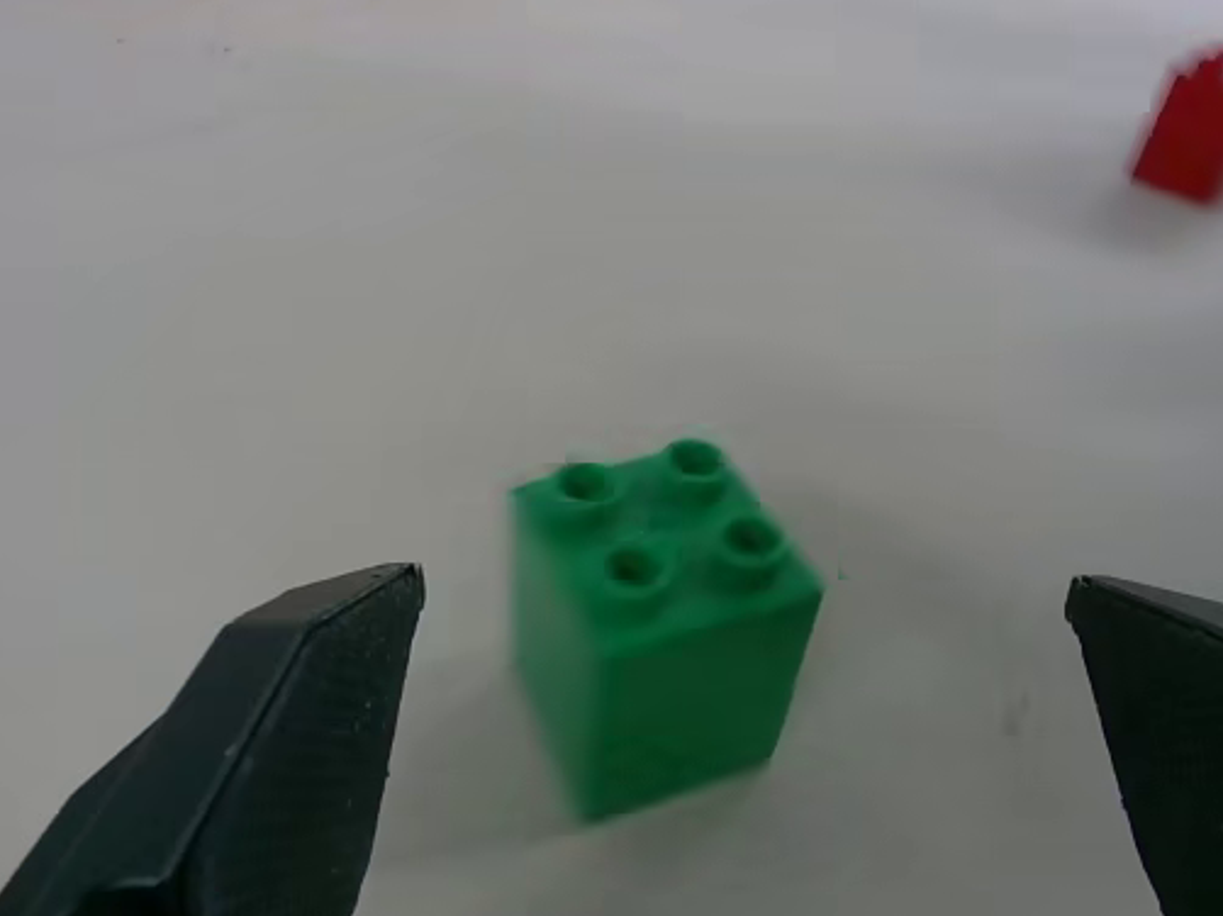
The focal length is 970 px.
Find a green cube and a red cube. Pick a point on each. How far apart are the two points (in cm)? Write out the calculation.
Green cube: at (668, 600), depth ≈ 11.4 cm
Red cube: at (1214, 115), depth ≈ 30.2 cm
Offset in the image plane ≈ 22.4 cm
Depth offset = 30.2 - 11.4 = 18.8 cm
Distance = sqrt(offset in the image plane^2 + depth offset^2) = sqrt(22.4^2 + 18.8^2) = 29.2 cm
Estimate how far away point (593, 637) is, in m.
0.109
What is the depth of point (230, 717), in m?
0.065
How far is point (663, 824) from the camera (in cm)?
12.7
